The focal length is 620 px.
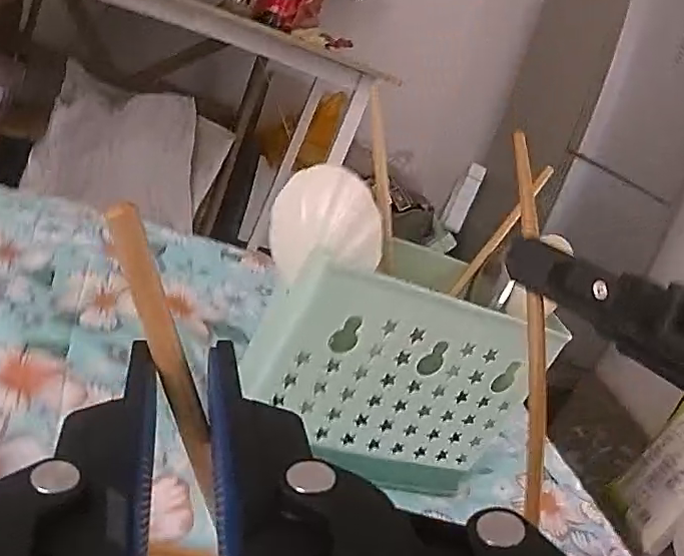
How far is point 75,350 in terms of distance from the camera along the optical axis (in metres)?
0.340

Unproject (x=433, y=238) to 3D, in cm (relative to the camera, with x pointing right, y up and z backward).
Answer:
(36.9, 15.0, -245.6)

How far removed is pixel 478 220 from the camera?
2.441 meters

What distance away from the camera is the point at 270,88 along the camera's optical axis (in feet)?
7.473

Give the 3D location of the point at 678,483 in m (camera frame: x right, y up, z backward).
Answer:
(0.904, -0.537, -1.367)

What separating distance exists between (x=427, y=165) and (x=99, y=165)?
1.452 m

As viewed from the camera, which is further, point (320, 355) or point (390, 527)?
point (320, 355)

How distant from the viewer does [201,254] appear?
528 millimetres

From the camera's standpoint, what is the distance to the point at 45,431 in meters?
0.267

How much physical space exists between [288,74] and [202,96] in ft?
1.552

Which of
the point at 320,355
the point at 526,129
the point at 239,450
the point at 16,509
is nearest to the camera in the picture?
the point at 16,509

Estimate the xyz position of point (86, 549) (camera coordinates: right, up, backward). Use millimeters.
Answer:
(-30, -36, -69)

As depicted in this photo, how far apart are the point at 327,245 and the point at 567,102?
2.070 m

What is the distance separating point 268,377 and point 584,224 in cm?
201.9

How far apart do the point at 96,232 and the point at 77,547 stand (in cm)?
44.9

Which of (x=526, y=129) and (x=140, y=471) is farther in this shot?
(x=526, y=129)

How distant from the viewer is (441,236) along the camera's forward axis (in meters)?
2.455

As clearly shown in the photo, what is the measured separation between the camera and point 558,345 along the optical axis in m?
0.372

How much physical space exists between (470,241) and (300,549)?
7.961 ft

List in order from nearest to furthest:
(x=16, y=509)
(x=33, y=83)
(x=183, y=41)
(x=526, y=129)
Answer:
(x=16, y=509), (x=33, y=83), (x=183, y=41), (x=526, y=129)

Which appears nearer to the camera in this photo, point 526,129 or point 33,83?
point 33,83

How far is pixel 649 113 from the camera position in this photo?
1991mm

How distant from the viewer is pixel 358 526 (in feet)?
0.249
